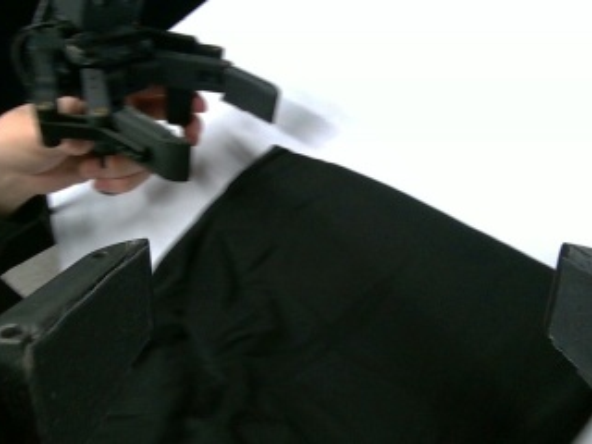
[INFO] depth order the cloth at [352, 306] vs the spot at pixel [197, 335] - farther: The spot at pixel [197, 335]
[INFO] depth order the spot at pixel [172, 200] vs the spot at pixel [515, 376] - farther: The spot at pixel [172, 200]
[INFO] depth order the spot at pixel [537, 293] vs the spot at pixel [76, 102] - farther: The spot at pixel [76, 102]
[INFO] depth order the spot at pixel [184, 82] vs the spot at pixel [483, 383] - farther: The spot at pixel [184, 82]
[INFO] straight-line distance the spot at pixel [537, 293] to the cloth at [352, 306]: 3 inches
